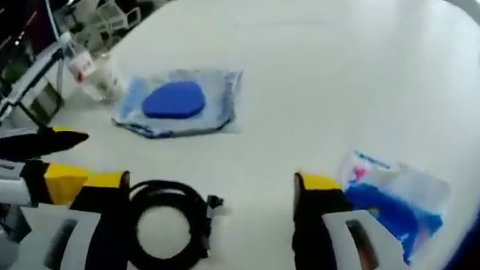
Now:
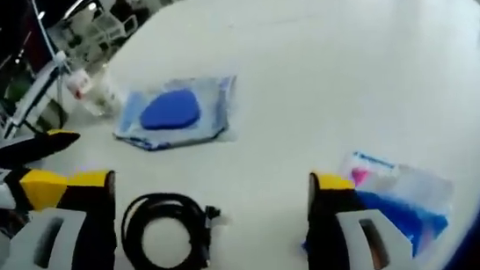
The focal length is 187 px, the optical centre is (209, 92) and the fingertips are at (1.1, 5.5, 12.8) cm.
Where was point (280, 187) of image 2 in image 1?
[282, 181]
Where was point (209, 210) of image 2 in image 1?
[211, 200]
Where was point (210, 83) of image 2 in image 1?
[216, 76]
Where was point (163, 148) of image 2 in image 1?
[165, 136]
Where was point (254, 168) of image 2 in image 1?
[257, 161]
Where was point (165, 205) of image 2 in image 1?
[166, 193]
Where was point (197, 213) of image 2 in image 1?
[198, 203]
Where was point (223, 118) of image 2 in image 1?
[229, 110]
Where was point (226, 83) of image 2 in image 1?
[232, 76]
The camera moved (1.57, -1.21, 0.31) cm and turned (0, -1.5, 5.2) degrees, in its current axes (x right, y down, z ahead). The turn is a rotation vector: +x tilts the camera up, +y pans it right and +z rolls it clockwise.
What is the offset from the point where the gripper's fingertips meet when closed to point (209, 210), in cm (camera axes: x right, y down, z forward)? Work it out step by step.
Match in image 1: (211, 200)
Lens distortion: too large to triangulate
Depth by eye ≈ 14.7 cm
Right of the camera ≈ 0.0 cm
Down from the camera ≈ 10.9 cm
From the fingertips = (right, down, depth) - fingertips = (0.0, 10.9, 14.7) - (1.1, 5.5, 12.8) = (-1.1, 5.4, 1.9) cm
Is that point where the fingertips would close? no
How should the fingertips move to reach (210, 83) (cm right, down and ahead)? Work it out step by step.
Match in image 1: (216, 76)
Lens distortion: small
Corrected for the turn = (216, 76) rotated by (0, 1.5, -5.2) degrees = (219, 75)
Shift in x = 219 - 210 = 9 px, too small to triangulate
Depth by eye ≈ 29.1 cm
Right of the camera = (x - centre x) * depth / focal length = (210 - 209) * 29.1 / 187 = 0.2 cm
Down from the camera = (y - centre y) * depth / focal length = (83 - 92) * 29.1 / 187 = -1.4 cm
From the fingertips = (right, down, depth) - fingertips = (0.2, -1.4, 29.1) - (1.1, 5.5, 12.8) = (-0.9, -6.9, 16.3) cm
Is that point where the fingertips would close? no
